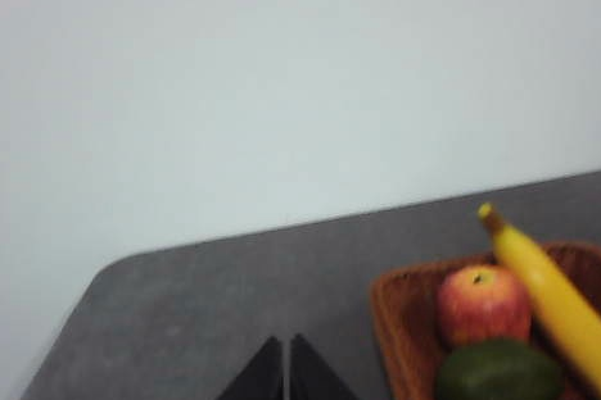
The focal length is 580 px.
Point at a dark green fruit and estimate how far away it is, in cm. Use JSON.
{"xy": [498, 383], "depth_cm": 36.4}
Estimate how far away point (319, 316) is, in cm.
57.5
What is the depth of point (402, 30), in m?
0.69
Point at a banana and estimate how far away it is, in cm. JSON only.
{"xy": [573, 321], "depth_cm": 40.8}
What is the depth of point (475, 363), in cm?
37.4
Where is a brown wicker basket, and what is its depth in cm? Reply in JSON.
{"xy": [406, 368], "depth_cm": 38.5}
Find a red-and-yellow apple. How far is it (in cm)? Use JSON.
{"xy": [483, 304], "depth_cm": 41.5}
